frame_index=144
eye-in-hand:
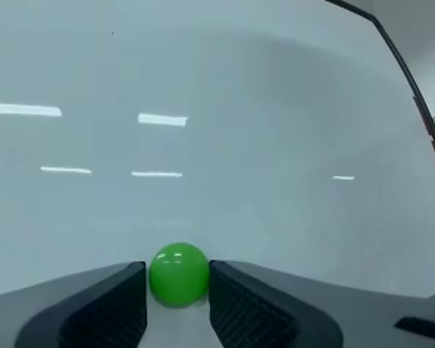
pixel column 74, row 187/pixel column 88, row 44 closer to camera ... Pixel column 74, row 187
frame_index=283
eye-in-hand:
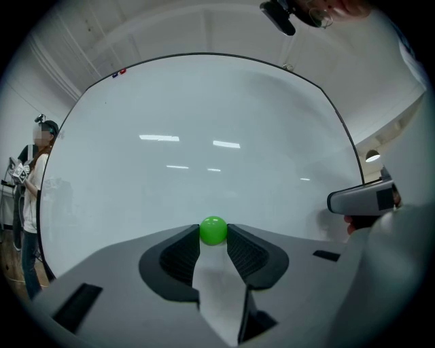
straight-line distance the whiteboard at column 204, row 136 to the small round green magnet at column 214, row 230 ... 0.123 m
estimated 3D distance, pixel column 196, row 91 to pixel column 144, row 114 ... 0.104 m
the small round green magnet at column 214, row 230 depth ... 0.113 m
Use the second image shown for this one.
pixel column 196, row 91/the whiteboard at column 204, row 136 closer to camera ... The whiteboard at column 204, row 136
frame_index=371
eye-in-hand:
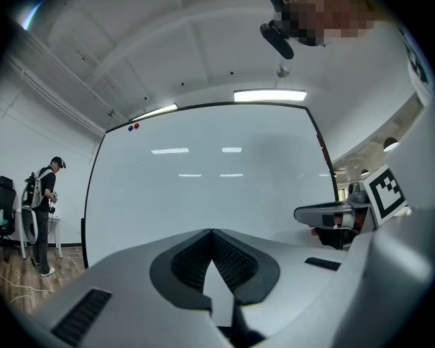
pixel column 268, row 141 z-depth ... 0.342 m
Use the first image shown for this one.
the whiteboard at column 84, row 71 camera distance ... 0.155 m
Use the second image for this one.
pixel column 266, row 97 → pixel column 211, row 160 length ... 0.184 m
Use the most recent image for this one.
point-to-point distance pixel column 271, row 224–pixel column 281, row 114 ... 0.420 m
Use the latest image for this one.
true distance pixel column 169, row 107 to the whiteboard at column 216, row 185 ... 1.821 m
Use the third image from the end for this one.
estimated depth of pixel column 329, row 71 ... 0.233 m
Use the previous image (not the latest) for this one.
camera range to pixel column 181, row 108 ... 0.150 m
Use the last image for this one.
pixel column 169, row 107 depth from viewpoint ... 1.509 m
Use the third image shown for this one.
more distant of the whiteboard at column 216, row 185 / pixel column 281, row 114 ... Pixel column 281, row 114
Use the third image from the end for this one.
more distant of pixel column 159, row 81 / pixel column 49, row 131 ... Pixel column 159, row 81
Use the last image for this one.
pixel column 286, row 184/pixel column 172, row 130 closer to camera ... Pixel column 286, row 184
